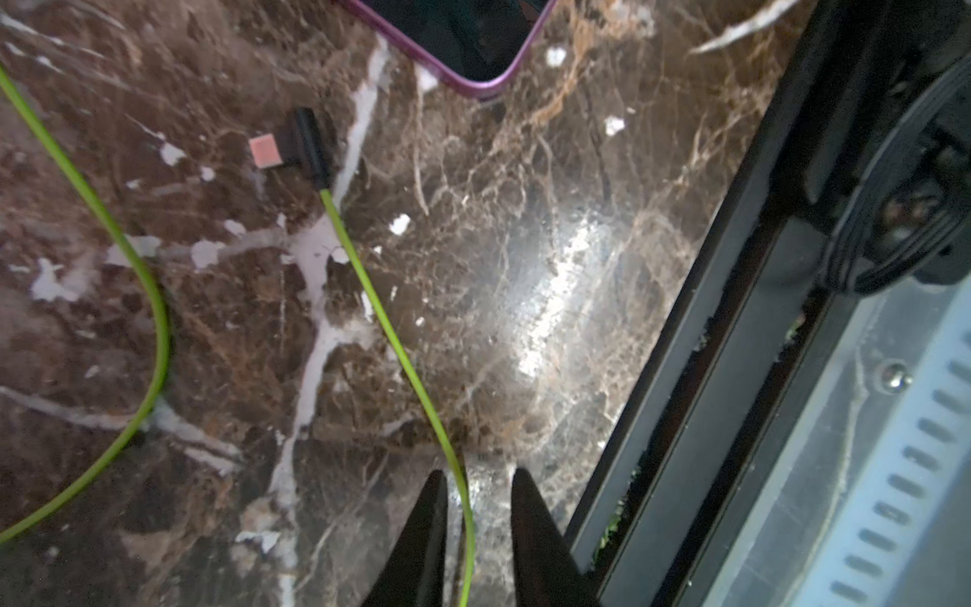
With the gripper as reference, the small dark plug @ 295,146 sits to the left.
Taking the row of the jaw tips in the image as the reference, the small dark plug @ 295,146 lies above it.
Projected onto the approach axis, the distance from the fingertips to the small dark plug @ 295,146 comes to 43 mm.
